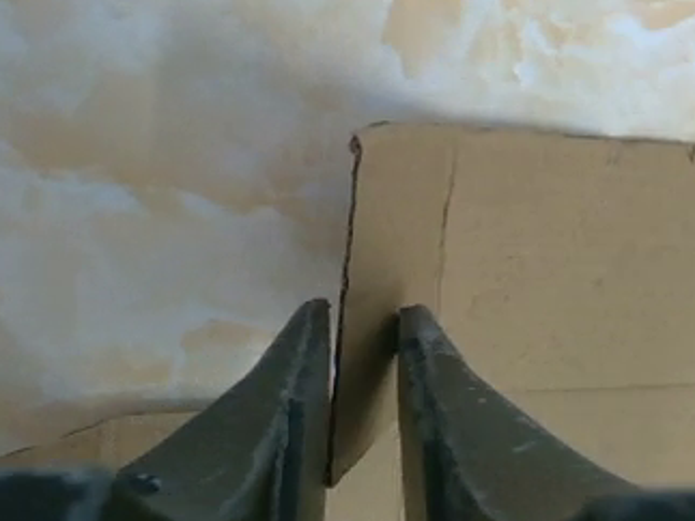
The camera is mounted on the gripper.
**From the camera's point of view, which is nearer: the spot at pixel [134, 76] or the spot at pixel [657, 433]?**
the spot at pixel [134, 76]

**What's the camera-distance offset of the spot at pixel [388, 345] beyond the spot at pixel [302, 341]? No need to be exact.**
6 cm

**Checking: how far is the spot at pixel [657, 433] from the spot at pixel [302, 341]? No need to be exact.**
12 cm

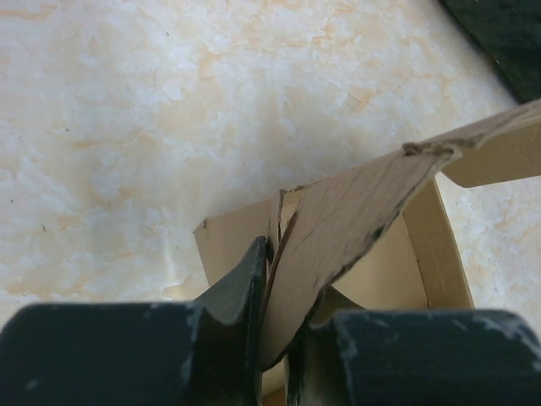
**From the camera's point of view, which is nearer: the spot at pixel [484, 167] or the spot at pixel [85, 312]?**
the spot at pixel [85, 312]

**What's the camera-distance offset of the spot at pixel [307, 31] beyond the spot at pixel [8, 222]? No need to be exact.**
14 cm

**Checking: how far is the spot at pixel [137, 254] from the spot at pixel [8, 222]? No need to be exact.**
11 cm

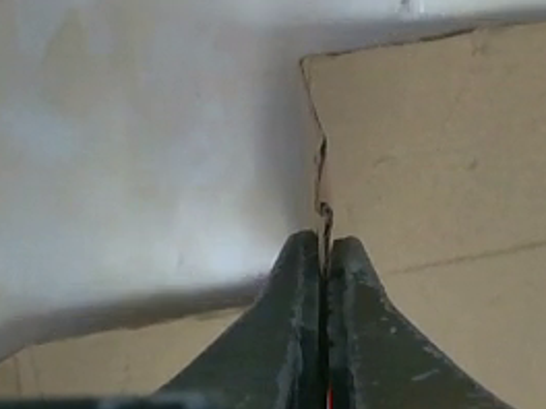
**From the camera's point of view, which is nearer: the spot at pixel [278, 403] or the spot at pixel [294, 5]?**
the spot at pixel [278, 403]

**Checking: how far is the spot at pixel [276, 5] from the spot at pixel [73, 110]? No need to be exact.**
5 cm

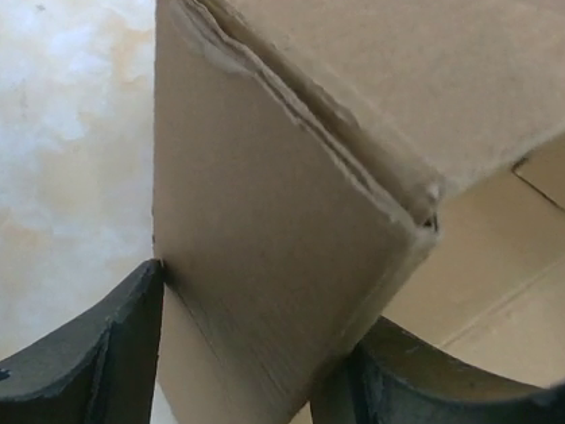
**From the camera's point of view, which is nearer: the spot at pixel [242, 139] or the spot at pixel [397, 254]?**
the spot at pixel [397, 254]

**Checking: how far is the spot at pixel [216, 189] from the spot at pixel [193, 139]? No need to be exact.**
1 cm

